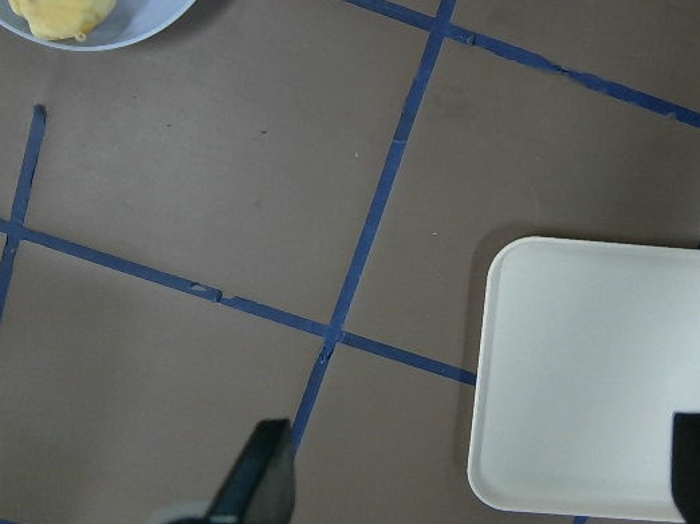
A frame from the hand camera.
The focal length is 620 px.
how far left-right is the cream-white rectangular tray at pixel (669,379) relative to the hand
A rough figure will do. Right by 17cm
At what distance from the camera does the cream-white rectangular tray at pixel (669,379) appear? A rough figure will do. 47cm
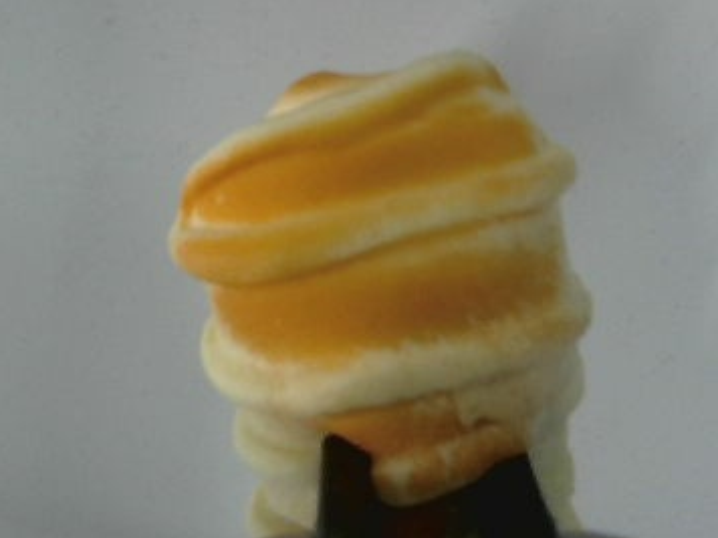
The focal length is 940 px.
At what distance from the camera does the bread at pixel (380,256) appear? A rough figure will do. 14cm
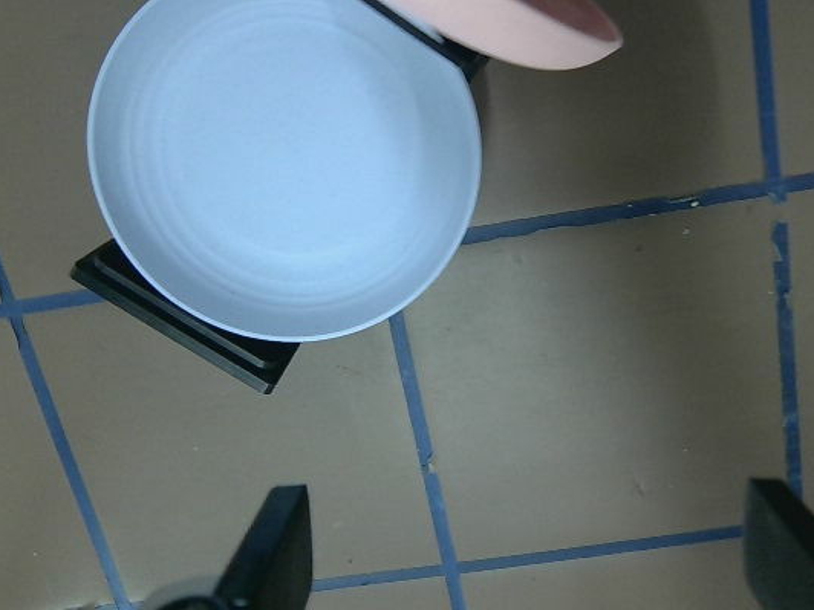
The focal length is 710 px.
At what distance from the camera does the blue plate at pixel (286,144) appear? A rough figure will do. 40cm
